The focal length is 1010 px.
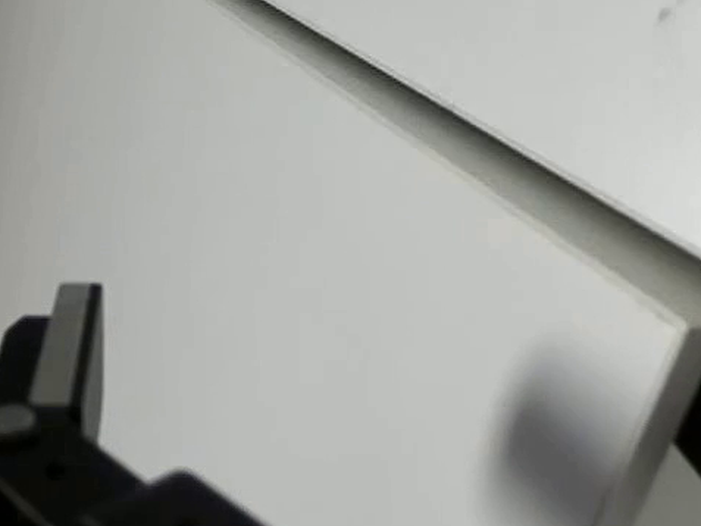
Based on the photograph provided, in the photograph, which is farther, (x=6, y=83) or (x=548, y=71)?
(x=6, y=83)

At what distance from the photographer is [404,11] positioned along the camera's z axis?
21.5 centimetres

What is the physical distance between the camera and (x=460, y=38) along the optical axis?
19.8 centimetres

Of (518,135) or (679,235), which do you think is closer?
(679,235)

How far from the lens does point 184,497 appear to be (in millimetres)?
96

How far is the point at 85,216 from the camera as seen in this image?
387mm

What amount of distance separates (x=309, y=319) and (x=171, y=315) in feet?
0.27

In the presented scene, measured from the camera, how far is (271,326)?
253 mm

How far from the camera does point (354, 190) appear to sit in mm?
223

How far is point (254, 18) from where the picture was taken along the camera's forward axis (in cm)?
28.0

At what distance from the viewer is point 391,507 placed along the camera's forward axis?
20.8cm

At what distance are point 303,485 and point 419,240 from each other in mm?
69

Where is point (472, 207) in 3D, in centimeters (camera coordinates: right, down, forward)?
(2.1, -1.0, 19.1)

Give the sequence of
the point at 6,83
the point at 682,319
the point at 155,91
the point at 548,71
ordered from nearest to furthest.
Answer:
the point at 682,319, the point at 548,71, the point at 155,91, the point at 6,83

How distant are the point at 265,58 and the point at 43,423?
0.550ft

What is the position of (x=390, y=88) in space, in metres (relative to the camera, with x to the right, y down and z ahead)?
(0.009, -0.040, 0.233)

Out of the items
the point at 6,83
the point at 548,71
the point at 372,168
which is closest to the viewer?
the point at 548,71

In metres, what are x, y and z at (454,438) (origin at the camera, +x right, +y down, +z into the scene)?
(0.018, 0.031, 0.192)

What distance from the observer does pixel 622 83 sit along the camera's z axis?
16.6 centimetres

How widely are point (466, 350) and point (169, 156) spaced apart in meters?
0.16

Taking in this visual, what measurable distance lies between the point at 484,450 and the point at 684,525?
32 mm

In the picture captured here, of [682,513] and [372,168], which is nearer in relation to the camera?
[682,513]
